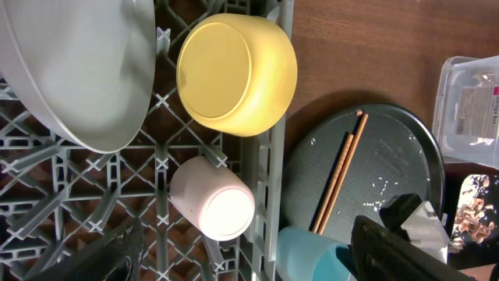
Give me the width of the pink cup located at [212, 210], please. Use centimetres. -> About 6.1 cm.
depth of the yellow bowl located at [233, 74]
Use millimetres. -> About 206 mm.
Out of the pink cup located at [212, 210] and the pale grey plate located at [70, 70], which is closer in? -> The pale grey plate.
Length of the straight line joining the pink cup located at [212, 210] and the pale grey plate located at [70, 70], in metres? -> About 0.148 m.
